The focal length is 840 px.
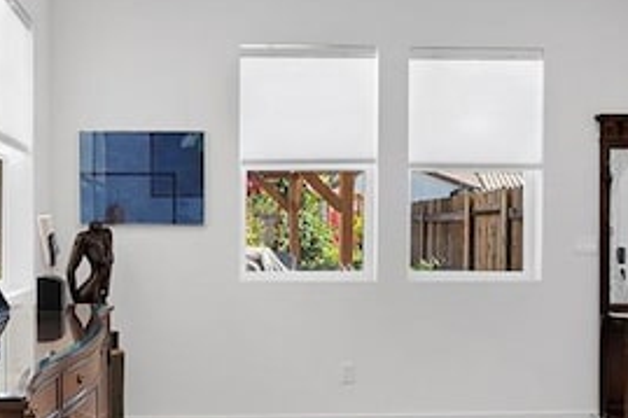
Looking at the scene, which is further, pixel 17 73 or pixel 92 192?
pixel 92 192

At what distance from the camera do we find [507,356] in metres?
5.64

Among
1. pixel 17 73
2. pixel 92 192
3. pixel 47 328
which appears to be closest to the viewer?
pixel 47 328

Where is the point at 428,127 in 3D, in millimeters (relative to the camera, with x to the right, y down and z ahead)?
(728, -527, 5623)

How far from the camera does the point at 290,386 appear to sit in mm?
5389

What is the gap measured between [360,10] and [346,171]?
1.03m

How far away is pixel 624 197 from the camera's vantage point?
229 inches

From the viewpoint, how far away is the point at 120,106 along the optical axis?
5274 millimetres

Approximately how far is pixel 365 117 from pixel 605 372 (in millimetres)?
2303

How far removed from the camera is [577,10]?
5774 mm

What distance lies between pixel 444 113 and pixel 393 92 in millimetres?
380

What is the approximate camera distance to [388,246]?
5512 mm

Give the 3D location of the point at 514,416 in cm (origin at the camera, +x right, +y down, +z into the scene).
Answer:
(129, 136, 563)

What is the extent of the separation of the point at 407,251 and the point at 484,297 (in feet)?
1.97

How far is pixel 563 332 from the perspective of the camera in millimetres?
5724

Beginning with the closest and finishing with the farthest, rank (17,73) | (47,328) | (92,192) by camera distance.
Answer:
(47,328) → (17,73) → (92,192)

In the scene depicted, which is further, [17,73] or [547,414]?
[547,414]

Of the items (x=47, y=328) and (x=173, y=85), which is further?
(x=173, y=85)

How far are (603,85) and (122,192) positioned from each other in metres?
3.22

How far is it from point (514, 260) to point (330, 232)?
4.12ft

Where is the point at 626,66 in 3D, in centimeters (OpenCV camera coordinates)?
(203, -93, 583)

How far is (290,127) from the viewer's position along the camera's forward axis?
5.46 m

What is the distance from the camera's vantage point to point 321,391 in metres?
5.42
